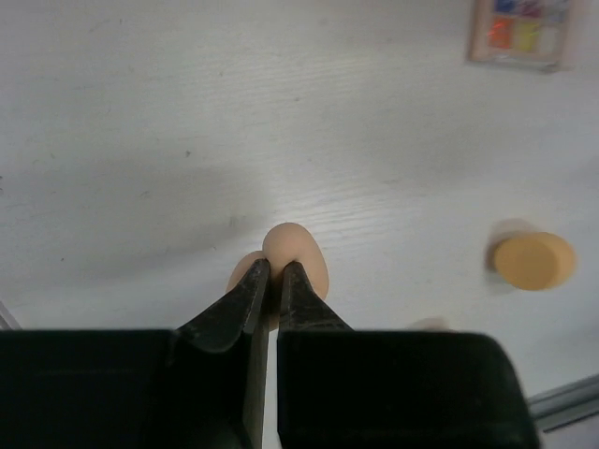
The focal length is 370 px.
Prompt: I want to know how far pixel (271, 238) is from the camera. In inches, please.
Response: 5.9 in

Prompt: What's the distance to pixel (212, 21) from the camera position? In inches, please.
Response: 7.4 in

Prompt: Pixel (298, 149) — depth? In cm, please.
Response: 21.4 cm

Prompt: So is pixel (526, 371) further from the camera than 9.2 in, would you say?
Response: yes

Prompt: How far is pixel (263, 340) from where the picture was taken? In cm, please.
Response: 10.2 cm

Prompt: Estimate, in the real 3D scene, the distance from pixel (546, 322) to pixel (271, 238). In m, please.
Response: 0.271 m

